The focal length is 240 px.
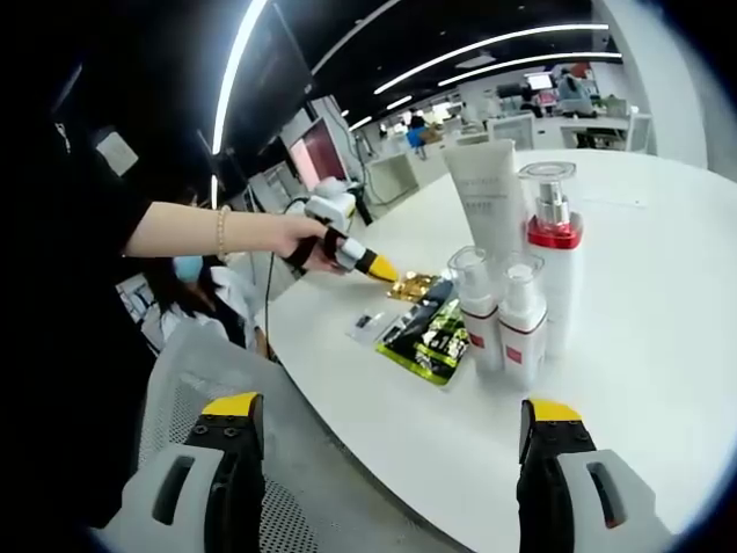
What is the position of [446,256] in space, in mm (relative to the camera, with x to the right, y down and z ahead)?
(134, -34, 405)

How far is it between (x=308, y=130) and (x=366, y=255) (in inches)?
23.54

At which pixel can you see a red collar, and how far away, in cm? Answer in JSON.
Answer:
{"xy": [554, 235], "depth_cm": 11.9}

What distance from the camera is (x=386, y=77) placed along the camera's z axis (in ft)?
12.089

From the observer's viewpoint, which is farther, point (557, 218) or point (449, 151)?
point (449, 151)

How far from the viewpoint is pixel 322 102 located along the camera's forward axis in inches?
152.20

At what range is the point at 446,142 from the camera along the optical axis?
2349 millimetres

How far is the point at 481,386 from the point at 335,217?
30.2 cm

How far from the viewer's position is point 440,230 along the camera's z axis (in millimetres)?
505

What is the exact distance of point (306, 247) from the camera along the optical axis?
37.7 cm

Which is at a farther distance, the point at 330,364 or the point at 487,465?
the point at 330,364

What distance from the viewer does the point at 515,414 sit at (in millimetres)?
152

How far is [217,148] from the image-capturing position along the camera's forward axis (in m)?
3.019

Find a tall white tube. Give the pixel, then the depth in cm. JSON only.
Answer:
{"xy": [489, 196], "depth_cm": 14.9}

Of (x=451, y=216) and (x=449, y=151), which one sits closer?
(x=449, y=151)

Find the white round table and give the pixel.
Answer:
[647,289]

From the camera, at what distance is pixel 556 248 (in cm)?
12.0

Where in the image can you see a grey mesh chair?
(196, 381)

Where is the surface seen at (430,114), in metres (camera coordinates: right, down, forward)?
(1.230, -3.417, 4.192)

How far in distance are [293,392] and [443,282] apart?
0.267m

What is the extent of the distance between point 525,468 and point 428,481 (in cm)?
12.5
